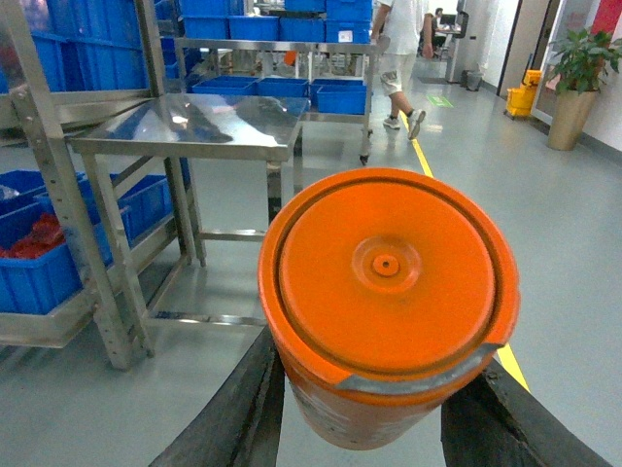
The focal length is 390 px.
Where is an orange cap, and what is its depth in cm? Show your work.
Pixel: (390, 276)
Opposite edges: (259, 280), (515, 267)
Span in pixels = sqrt((515 - 259)^2 + (280 - 267)^2) = 256 px
Real span: about 4.5 cm
Depth = focal length * real span / span in pixels = 390 * 4.5 / 256 = 6.9 cm
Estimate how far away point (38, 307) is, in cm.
102.6
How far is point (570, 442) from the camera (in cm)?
6.2
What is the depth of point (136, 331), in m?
1.291
